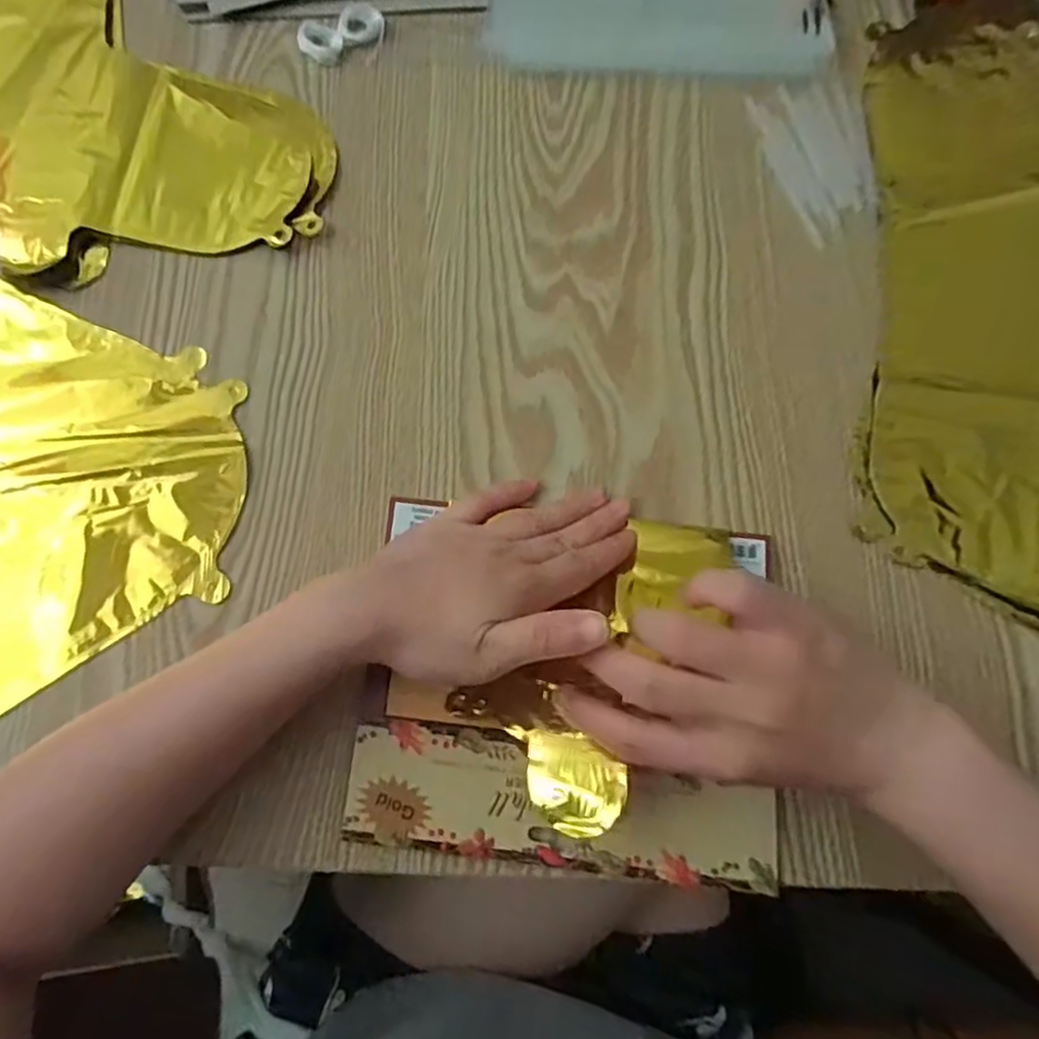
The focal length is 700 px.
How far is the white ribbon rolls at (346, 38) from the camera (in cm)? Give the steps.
Endpoints: (298, 48), (384, 18)
True size ≈ 5.7 cm
Size in pixels = sqrt((384 - 298)^2 + (48 - 18)^2) = 91 px
Distance from the camera = focal length * true size / size in pixels = 700 * 5.7 / 91 = 43.8 cm
